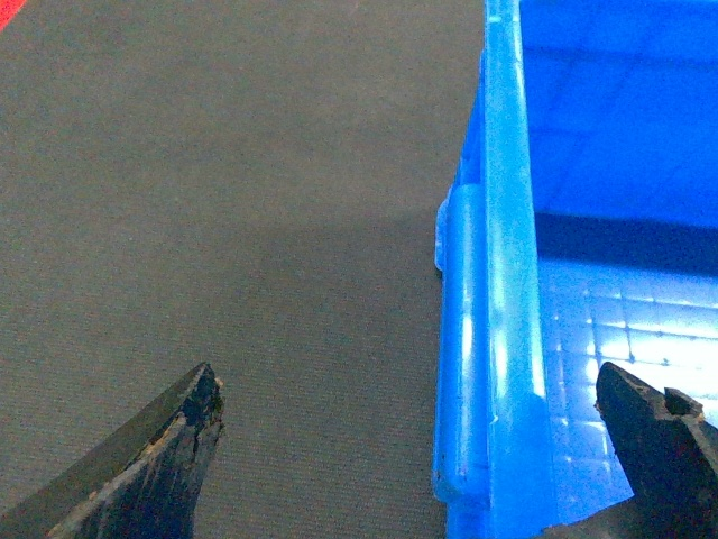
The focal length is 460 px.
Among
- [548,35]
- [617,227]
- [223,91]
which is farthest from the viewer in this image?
[223,91]

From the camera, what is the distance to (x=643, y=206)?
321mm

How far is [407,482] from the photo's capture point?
0.819 feet

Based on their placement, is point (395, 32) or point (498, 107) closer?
point (498, 107)

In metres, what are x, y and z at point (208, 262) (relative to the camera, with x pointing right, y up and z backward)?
(-0.114, 0.011, -0.319)

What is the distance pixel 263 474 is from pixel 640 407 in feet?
0.705

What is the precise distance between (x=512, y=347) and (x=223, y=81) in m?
0.406

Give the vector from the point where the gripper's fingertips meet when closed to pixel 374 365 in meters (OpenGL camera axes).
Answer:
(-0.007, -0.032, -0.183)

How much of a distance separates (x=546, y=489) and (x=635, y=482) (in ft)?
0.056

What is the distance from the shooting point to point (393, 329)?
296 millimetres

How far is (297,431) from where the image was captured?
0.262 meters

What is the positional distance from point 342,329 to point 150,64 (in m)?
0.334

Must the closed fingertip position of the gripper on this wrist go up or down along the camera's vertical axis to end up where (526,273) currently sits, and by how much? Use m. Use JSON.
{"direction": "up", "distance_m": 0.024}

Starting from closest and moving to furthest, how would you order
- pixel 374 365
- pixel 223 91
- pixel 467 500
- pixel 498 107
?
1. pixel 467 500
2. pixel 498 107
3. pixel 374 365
4. pixel 223 91

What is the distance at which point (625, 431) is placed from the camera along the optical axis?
0.093m

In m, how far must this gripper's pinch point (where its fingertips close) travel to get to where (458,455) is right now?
0.025

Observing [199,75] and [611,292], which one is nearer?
[611,292]

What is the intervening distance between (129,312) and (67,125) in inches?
8.03

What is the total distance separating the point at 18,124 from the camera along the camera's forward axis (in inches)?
15.23

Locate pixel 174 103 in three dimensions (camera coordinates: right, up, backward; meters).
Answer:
(-0.175, 0.155, -0.404)

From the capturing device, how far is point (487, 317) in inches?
4.66

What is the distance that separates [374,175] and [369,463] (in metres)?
0.215

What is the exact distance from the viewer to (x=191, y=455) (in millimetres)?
85

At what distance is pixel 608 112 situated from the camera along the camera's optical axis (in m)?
0.249

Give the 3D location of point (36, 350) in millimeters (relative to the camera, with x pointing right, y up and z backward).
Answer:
(-211, -46, -284)

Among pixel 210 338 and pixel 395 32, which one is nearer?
pixel 210 338

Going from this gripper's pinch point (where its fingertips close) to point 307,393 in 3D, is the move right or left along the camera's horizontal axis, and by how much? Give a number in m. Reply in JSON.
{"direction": "left", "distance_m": 0.047}
